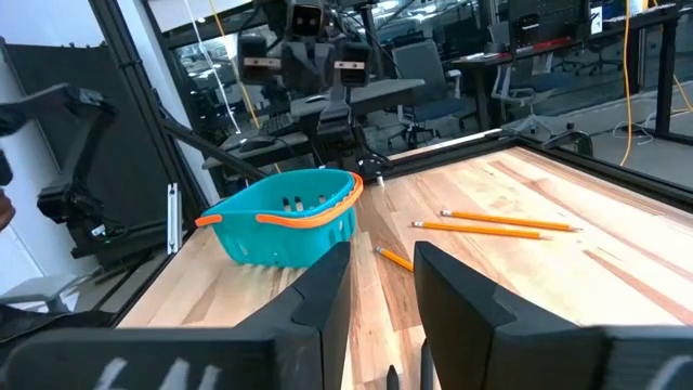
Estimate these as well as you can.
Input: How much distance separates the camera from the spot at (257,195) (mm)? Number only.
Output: 639
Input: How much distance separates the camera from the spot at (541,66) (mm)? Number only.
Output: 3341
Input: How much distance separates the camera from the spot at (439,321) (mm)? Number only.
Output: 85
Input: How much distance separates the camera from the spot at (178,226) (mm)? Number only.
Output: 724
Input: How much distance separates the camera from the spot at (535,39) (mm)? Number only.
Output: 2507
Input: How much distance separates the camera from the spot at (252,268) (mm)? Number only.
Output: 543
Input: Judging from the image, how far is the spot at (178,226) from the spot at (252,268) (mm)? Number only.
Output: 279
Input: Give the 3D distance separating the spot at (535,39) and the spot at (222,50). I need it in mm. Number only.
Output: 2658
